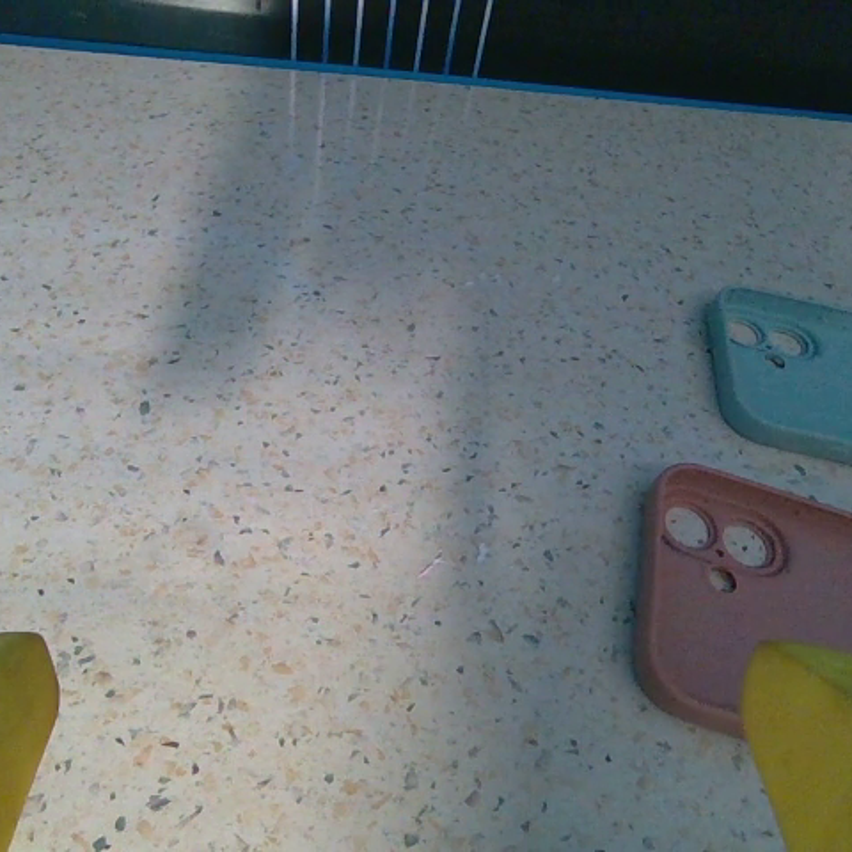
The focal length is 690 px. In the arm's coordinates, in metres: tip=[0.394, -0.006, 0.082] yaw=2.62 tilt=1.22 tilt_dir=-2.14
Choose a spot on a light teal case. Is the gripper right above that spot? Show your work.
Light teal case: at (817, 380)
Where the gripper would land: (347, 812)
Offset right in the picture: about 0.165 m
Offset up in the picture: about 0.147 m
Picture right, in the arm's axes = (cos(yaw), sin(yaw)) = (cos(2.62), sin(2.62)) = (-0.867, 0.498)
Picture up, in the arm's axes = (-sin(yaw), cos(yaw)) = (-0.498, -0.867)
Move = offset right * picture right + offset up * picture up = 0.165 * (-0.867, 0.498) + 0.147 * (-0.498, -0.867) = (-0.216, -0.045) m
Target = tip + move = (0.394, -0.006) + (-0.216, -0.045) = (0.178, -0.051) m
Length of the move = sqrt((-0.216)^2 + (-0.045)^2) = 0.221 m
Lined up (within 0.02 m)? 0.221 >= 0.02, so no
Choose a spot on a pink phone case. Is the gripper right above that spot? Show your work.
Pink phone case: at (749, 563)
Where the gripper would land: (347, 812)
Offset right in the picture: about 0.115 m
Offset up in the picture: about 0.069 m
Picture right, in the arm's axes = (cos(yaw), sin(yaw)) = (cos(2.62), sin(2.62)) = (-0.867, 0.498)
Picture up, in the arm's axes = (-sin(yaw), cos(yaw)) = (-0.498, -0.867)
Move = offset right * picture right + offset up * picture up = 0.115 * (-0.867, 0.498) + 0.069 * (-0.498, -0.867) = (-0.134, -0.003) m
Target = tip + move = (0.394, -0.006) + (-0.134, -0.003) = (0.260, -0.009) m
Length of the move = sqrt((-0.134)^2 + (-0.003)^2) = 0.134 m
Lined up (within 0.02 m)? 0.134 >= 0.02, so no
